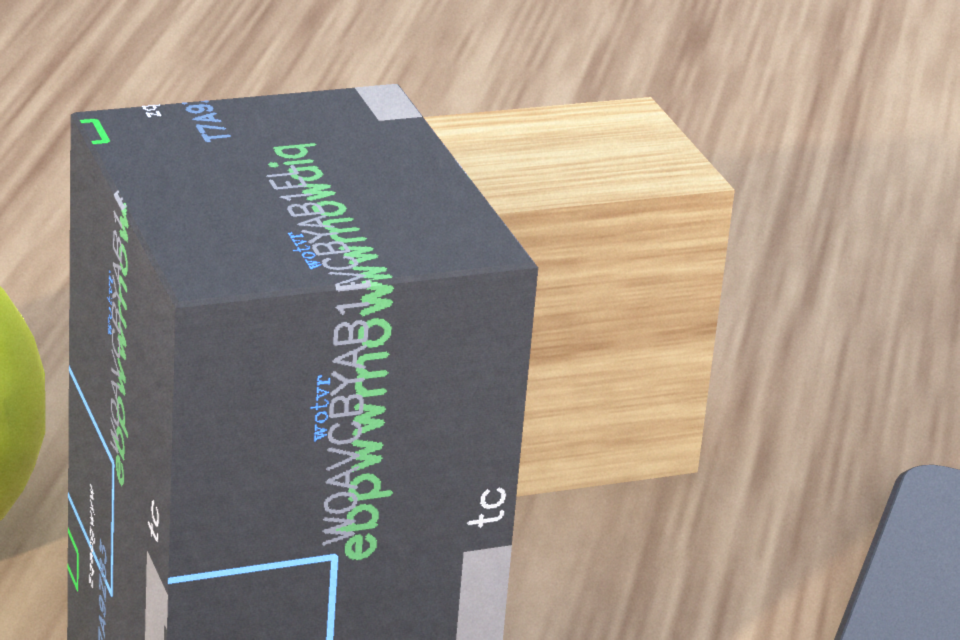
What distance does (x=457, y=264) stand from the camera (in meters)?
0.520

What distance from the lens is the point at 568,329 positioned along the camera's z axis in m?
0.675

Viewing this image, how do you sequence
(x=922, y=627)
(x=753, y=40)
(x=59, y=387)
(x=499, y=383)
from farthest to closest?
(x=753, y=40) > (x=59, y=387) > (x=922, y=627) > (x=499, y=383)

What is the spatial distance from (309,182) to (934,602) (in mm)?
194

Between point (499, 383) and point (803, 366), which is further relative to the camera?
point (803, 366)

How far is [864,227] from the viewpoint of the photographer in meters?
0.828

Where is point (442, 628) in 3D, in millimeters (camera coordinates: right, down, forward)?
(-7, 58, 556)

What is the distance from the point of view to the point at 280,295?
507 millimetres

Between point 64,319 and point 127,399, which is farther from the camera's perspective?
point 64,319

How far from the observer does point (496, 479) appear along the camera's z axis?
543mm

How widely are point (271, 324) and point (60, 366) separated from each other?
0.232 metres

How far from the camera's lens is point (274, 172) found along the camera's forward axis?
0.546 m

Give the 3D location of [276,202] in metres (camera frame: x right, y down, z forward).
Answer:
(-0.037, -0.021, 0.535)

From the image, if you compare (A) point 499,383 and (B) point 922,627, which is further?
(B) point 922,627

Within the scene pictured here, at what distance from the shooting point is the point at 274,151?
1.816 ft

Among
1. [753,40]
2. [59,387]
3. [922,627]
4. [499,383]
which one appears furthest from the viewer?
[753,40]

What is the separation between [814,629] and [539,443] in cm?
8.0

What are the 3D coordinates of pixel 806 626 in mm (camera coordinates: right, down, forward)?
(73, 68, 657)

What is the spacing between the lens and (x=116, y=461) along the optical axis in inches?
21.97

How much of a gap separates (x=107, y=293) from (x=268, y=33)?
14.69 inches

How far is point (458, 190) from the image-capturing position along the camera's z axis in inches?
21.46

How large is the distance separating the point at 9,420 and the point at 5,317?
0.077 feet
